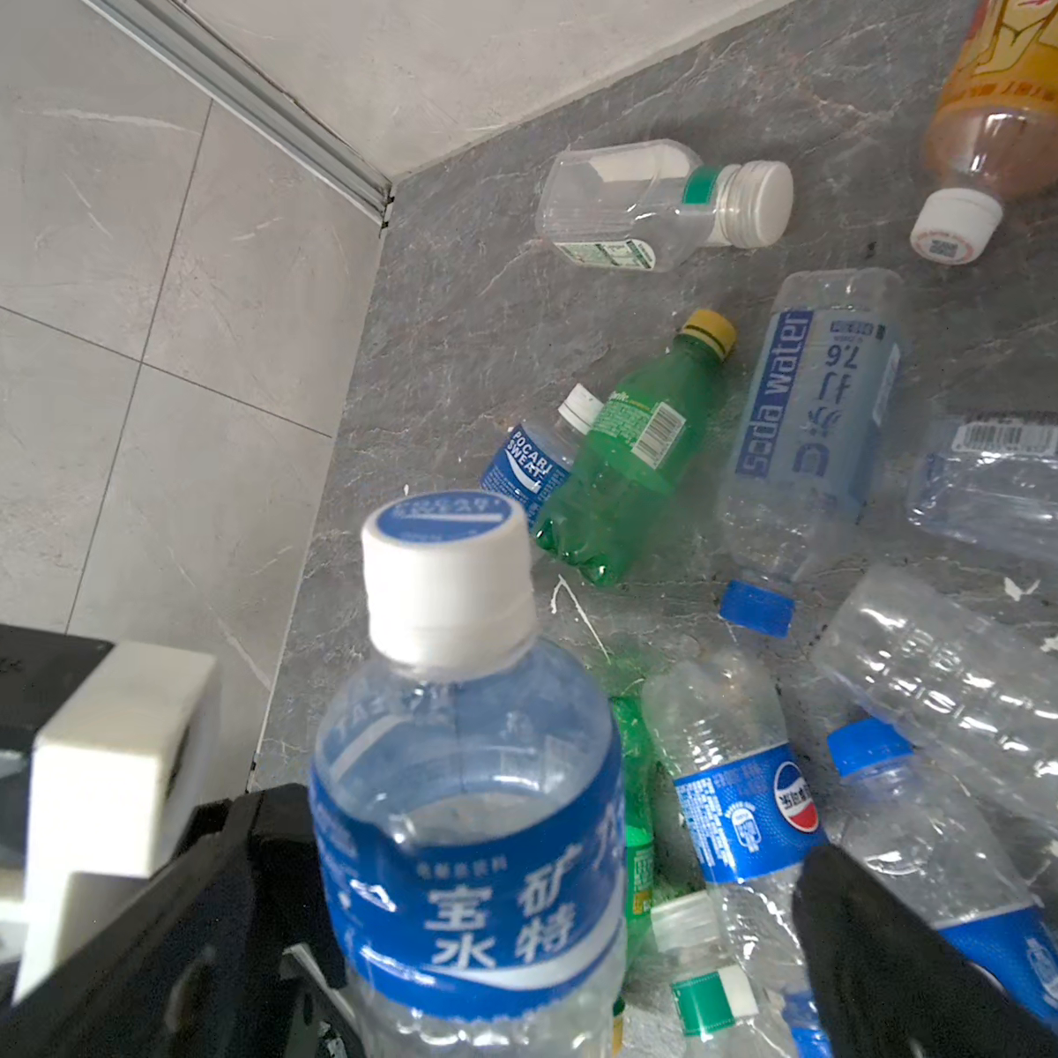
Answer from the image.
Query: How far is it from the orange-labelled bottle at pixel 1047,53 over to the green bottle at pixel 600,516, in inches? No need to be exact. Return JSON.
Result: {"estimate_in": 10}
